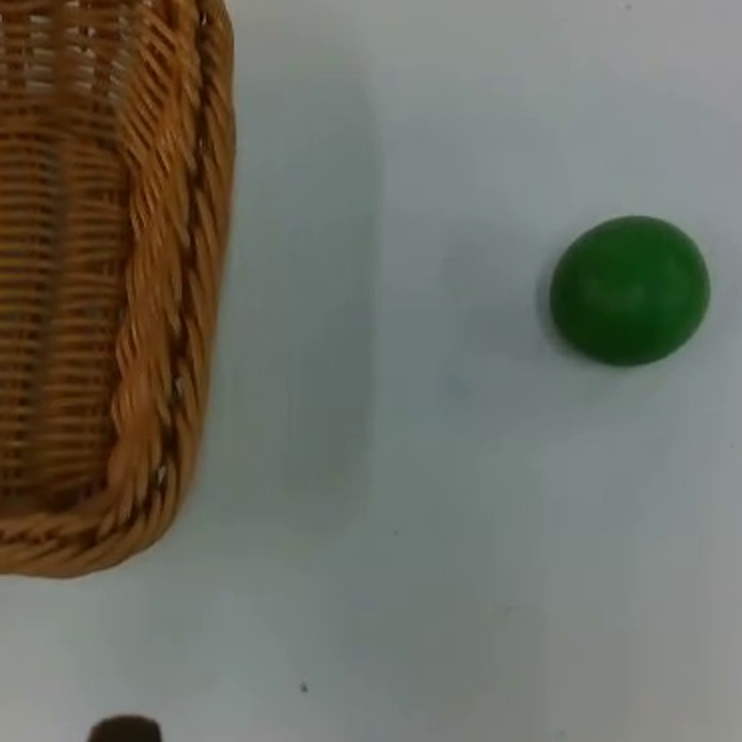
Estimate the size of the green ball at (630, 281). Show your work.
Actual size ≈ 4.3 cm
Endpoints: (630, 217), (630, 367)
Apparent size = 367 − 217 = 150 px
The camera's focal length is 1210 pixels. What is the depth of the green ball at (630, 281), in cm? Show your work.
Depth = focal length × actual size ÷ apparent size = 1210 × 4.3 ÷ 150 = 34.7 cm
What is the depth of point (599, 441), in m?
0.369
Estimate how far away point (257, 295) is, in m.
0.389
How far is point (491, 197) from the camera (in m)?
0.396
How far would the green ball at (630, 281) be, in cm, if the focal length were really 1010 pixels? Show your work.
Depth = focal length × actual size ÷ apparent size = 1010 × 4.3 ÷ 150 = 29.0 cm
